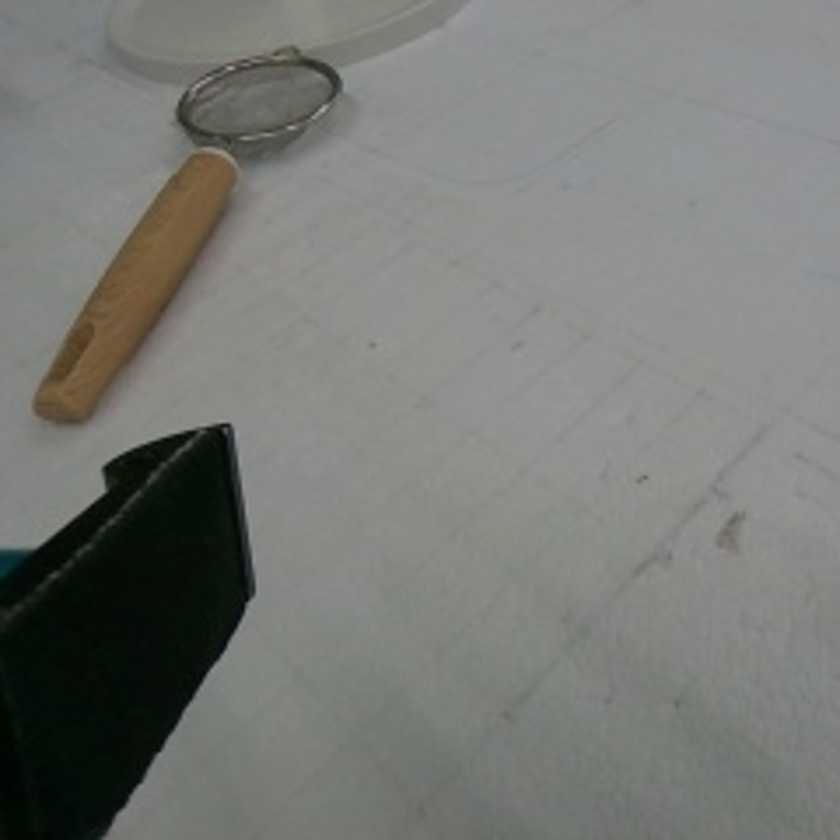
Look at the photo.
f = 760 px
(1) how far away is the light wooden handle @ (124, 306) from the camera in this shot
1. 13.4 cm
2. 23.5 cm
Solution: 2
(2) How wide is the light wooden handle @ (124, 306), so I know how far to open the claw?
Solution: 1.9 cm
